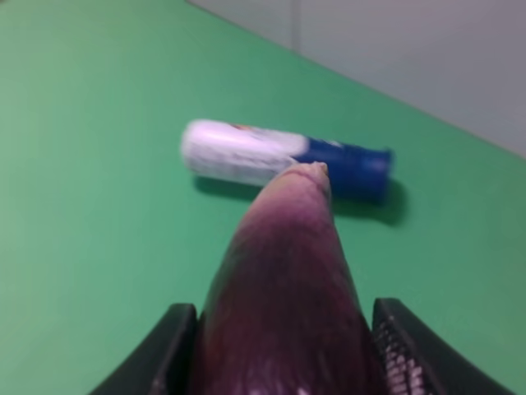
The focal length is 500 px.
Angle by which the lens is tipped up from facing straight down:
36°
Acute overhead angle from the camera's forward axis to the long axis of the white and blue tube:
79°
